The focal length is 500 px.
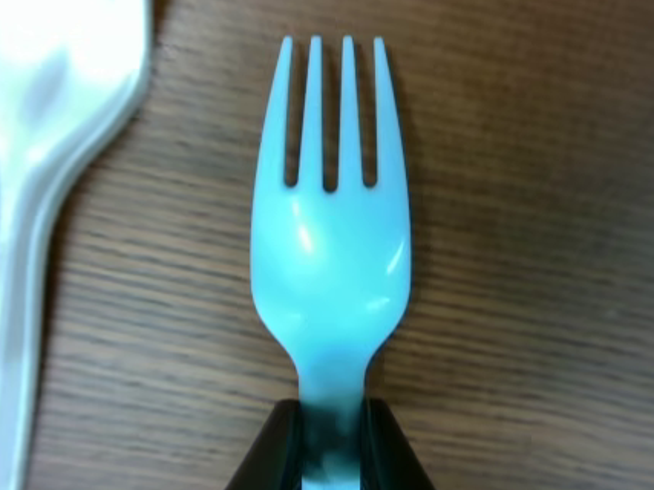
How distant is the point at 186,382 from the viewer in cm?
10.5

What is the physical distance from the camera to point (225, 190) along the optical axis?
93 millimetres

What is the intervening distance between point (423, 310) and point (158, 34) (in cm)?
7.0

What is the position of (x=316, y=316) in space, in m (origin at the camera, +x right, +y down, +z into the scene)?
(-0.002, 0.013, 0.089)

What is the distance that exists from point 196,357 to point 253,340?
13 mm

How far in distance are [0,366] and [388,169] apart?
89 mm

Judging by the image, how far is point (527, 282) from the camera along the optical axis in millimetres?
96

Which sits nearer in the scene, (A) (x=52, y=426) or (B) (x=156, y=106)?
(B) (x=156, y=106)

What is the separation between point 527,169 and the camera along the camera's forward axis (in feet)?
0.293

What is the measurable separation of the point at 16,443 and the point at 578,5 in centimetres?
14.2

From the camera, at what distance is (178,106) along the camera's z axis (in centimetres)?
8.9

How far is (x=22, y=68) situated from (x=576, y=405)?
125mm

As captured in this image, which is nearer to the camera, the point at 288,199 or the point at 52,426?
the point at 288,199

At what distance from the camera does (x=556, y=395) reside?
0.103 m

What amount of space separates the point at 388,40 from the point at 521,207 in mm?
38

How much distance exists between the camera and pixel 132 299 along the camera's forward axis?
10.0 cm

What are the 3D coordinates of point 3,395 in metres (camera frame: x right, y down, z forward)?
(-0.069, 0.032, 0.106)

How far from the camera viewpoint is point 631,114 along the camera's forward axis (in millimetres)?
86

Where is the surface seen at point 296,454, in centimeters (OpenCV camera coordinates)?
(-0.5, 3.2, 7.7)

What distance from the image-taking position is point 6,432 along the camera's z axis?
4.30 inches
